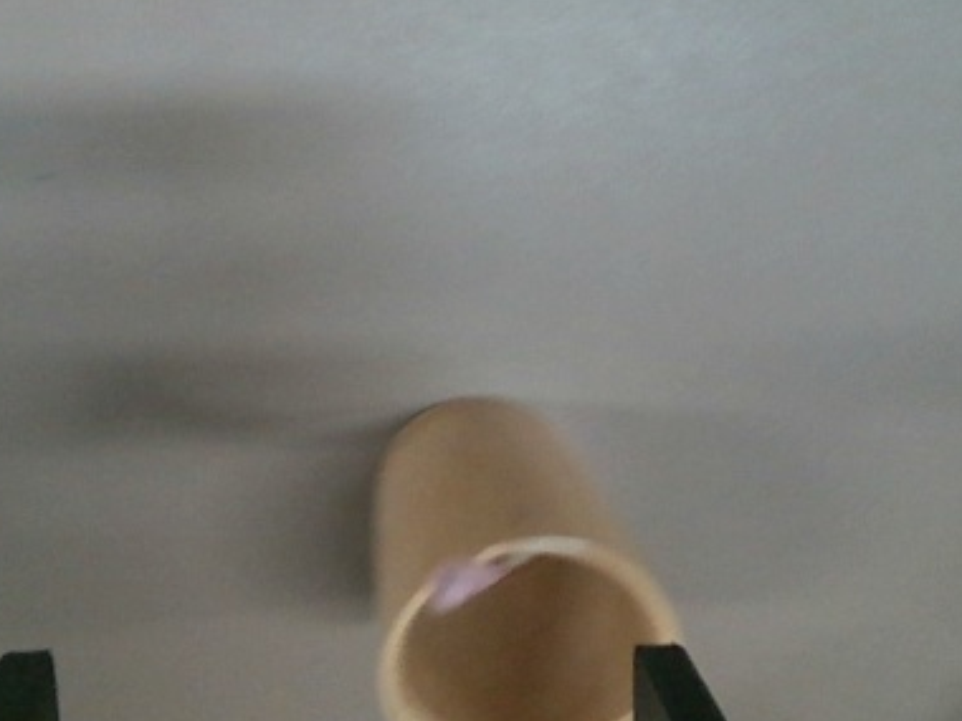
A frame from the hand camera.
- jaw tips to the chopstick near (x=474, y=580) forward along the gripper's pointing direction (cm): 9.4
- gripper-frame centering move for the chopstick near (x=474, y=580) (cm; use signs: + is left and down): (-2.8, 2.5)
